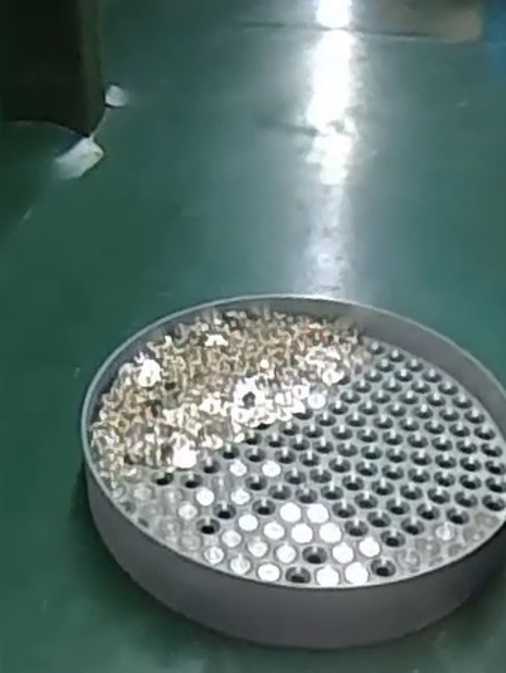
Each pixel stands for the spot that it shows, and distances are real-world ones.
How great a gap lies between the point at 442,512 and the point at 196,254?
152 mm

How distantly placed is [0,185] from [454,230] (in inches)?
7.49

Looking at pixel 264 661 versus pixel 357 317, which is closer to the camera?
pixel 264 661

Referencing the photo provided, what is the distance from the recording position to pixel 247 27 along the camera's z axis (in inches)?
24.08

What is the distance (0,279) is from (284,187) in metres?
0.14

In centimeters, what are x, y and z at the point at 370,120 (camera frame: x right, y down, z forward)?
(6.1, -11.3, 47.6)

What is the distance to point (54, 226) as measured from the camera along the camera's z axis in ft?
1.18

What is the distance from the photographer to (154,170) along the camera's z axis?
40.5cm

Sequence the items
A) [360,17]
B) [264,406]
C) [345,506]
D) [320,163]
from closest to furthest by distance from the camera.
[345,506] → [264,406] → [320,163] → [360,17]

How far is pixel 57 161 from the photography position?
0.40 m

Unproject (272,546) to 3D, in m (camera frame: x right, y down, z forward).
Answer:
(0.004, 0.049, 0.219)

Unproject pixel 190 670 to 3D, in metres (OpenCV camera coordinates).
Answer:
(-0.014, 0.072, 0.203)

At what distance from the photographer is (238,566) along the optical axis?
21.3 centimetres

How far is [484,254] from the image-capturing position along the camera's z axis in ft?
1.19

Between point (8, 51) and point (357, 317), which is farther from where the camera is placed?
point (8, 51)

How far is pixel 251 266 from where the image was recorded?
342 millimetres

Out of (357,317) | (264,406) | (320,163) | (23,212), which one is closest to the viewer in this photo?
(264,406)

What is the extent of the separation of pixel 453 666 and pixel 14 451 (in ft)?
0.42

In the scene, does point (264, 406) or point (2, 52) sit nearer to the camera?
point (264, 406)

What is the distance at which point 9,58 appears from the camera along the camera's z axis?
15.49 inches

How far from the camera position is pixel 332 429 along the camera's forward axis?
0.25 meters

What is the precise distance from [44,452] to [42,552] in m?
0.04

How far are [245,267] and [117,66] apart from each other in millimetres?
227
